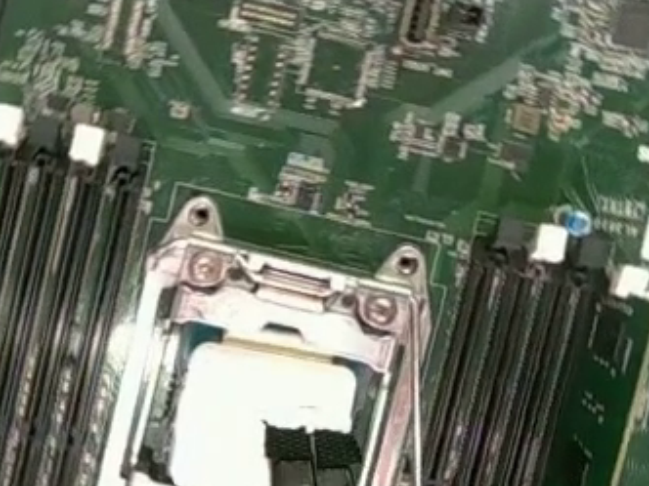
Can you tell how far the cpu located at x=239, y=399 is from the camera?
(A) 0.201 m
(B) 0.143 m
(A) 0.201 m
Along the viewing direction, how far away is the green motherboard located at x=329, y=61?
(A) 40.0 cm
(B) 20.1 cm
(B) 20.1 cm
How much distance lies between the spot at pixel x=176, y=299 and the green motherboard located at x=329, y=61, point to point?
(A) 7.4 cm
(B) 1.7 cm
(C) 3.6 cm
(A) 7.4 cm
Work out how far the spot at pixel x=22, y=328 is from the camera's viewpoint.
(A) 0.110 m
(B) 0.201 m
(B) 0.201 m
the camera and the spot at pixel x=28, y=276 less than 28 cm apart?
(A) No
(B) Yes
(B) Yes
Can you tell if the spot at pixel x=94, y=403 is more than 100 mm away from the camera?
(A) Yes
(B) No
(A) Yes
